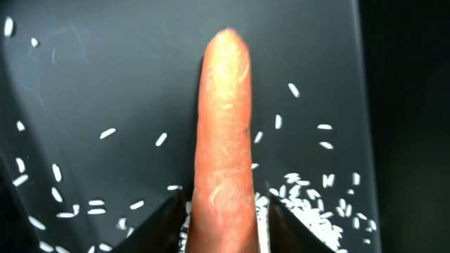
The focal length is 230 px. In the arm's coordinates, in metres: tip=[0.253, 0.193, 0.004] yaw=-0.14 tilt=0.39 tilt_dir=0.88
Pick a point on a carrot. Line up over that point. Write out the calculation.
Carrot: pixel (223, 119)
Spot straight below the gripper: (223, 207)
Offset right in the image ≈ -0.001 m
Offset up in the image ≈ 0.037 m
Image right, in the arm's axes = (cos(yaw), sin(yaw)) = (cos(-0.14), sin(-0.14)) = (0.990, -0.140)
Image up, in the arm's axes = (-sin(yaw), cos(yaw)) = (0.140, 0.990)
Move = offset right * image right + offset up * image up = -0.001 * (0.990, -0.140) + 0.037 * (0.140, 0.990) = (0.004, 0.037) m
Target = tip + move = (0.253, 0.193) + (0.004, 0.037) = (0.257, 0.230) m
Length of the move = sqrt(0.004^2 + 0.037^2) = 0.037 m
Lined up before moving (within 0.02 m)? 0.037 >= 0.02, so no
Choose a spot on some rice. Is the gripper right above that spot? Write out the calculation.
Rice: pixel (310, 211)
Spot straight below the gripper: (223, 207)
Offset right in the image ≈ 0.052 m
Offset up in the image ≈ -0.015 m
Image right, in the arm's axes = (cos(yaw), sin(yaw)) = (cos(-0.14), sin(-0.14)) = (0.990, -0.140)
Image up, in the arm's axes = (-sin(yaw), cos(yaw)) = (0.140, 0.990)
Move = offset right * image right + offset up * image up = 0.052 * (0.990, -0.140) + (-0.015) * (0.140, 0.990) = (0.049, -0.022) m
Target = tip + move = (0.253, 0.193) + (0.049, -0.022) = (0.302, 0.171) m
Length of the move = sqrt(0.049^2 + (-0.022)^2) = 0.054 m
Lined up (within 0.02 m)? 0.054 >= 0.02, so no
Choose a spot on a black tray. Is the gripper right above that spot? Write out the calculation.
Black tray: pixel (92, 78)
Spot straight below the gripper: (223, 207)
Offset right in the image ≈ -0.052 m
Offset up in the image ≈ 0.053 m
Image right, in the arm's axes = (cos(yaw), sin(yaw)) = (cos(-0.14), sin(-0.14)) = (0.990, -0.140)
Image up, in the arm's axes = (-sin(yaw), cos(yaw)) = (0.140, 0.990)
Move = offset right * image right + offset up * image up = -0.052 * (0.990, -0.140) + 0.053 * (0.140, 0.990) = (-0.044, 0.060) m
Target = tip + move = (0.253, 0.193) + (-0.044, 0.060) = (0.209, 0.253) m
Length of the move = sqrt((-0.044)^2 + 0.060^2) = 0.074 m
Lined up (within 0.02 m)? 0.074 >= 0.02, so no
